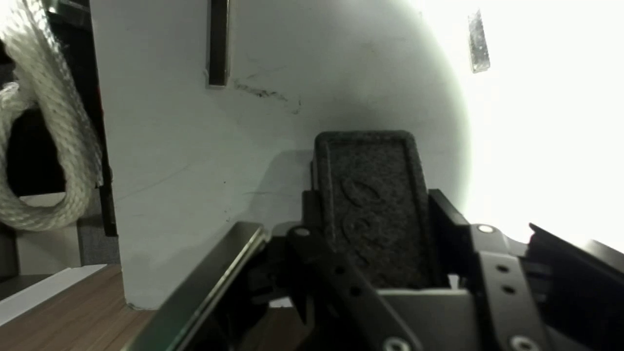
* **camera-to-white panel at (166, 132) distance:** 8 inches
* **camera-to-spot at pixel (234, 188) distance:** 8 inches
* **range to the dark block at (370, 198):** 6 inches
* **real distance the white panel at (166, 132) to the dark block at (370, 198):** 5 inches
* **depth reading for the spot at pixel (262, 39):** 8 inches
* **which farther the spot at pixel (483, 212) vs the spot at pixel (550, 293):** The spot at pixel (483, 212)
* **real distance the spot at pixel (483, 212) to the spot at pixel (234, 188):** 6 inches
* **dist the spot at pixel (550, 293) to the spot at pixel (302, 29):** 7 inches
